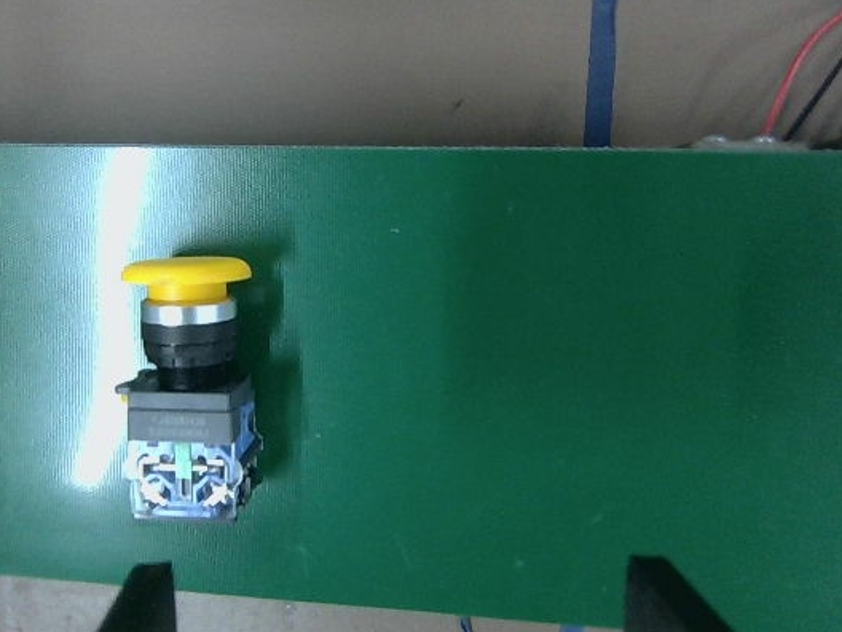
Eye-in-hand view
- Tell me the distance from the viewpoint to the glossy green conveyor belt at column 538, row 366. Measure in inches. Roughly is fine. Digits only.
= 9
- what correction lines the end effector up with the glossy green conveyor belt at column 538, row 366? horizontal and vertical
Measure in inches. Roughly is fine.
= right 2, up 1
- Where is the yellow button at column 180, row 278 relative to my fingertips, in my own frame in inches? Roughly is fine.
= left 2, up 2, forward 3
